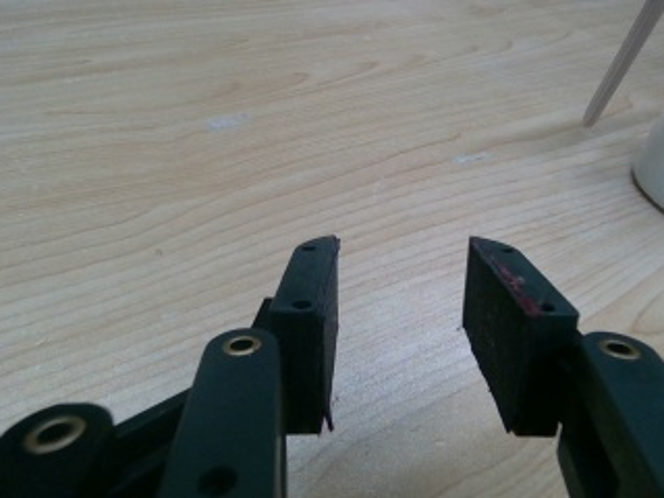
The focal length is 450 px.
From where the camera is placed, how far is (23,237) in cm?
17.5

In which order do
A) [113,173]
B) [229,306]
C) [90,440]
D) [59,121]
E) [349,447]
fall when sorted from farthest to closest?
[59,121]
[113,173]
[229,306]
[349,447]
[90,440]

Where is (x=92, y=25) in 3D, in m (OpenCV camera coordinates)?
(-0.163, -0.152, 0.316)

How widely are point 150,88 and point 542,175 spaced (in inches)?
8.50

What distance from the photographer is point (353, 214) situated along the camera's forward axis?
0.190 m

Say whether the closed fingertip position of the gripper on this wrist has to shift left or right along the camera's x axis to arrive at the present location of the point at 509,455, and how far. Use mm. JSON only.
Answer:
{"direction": "right", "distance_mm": 33}

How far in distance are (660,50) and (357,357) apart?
0.369 metres

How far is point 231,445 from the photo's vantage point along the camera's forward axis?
0.051 meters

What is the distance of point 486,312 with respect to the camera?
3.47 inches

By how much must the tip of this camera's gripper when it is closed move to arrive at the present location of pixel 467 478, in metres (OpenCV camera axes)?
(0.020, 0.054, 0.005)

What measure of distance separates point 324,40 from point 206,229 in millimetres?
199

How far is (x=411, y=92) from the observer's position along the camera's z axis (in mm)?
267

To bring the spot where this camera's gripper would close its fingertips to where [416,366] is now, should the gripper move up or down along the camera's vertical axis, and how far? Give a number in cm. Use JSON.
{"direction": "down", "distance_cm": 2.9}

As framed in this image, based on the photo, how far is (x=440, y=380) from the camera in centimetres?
13.7

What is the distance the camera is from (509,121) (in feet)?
0.816

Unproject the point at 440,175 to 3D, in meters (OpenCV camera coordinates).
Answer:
(0.052, -0.035, 0.211)

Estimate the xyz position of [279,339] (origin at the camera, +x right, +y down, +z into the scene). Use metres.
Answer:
(-0.009, 0.015, 0.075)

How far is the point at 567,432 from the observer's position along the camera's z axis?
68 millimetres

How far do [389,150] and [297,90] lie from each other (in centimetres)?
7.6

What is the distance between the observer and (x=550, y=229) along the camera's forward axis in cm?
18.7

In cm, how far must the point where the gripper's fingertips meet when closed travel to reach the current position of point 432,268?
6.1

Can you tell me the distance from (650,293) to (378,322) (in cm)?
10.6

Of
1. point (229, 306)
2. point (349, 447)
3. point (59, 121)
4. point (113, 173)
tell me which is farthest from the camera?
point (59, 121)

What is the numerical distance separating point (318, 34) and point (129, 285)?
0.241 metres

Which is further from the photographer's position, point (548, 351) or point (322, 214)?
point (322, 214)

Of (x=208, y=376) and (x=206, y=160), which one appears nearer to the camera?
(x=208, y=376)
